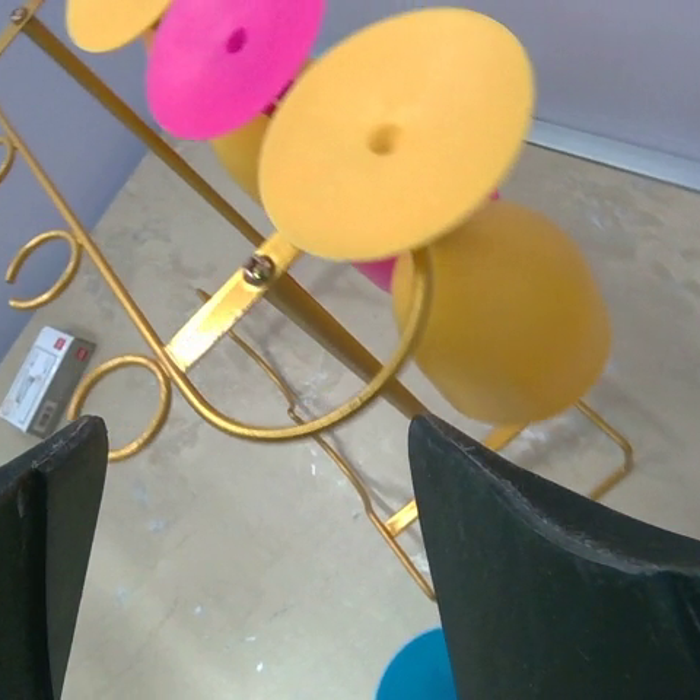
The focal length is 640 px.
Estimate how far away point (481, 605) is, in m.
0.101
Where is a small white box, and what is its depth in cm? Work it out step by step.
Position in the image: (53, 371)
Endpoints: (21, 429), (70, 335)
Size in pixels = sqrt((70 - 21)^2 + (429 - 335)^2) = 106 px
Physical size ≈ 10.8 cm
Depth = focal length * physical size / size in pixels = 640 * 10.8 / 106 = 65.2 cm
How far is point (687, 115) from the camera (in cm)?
43.1
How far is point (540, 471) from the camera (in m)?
0.437
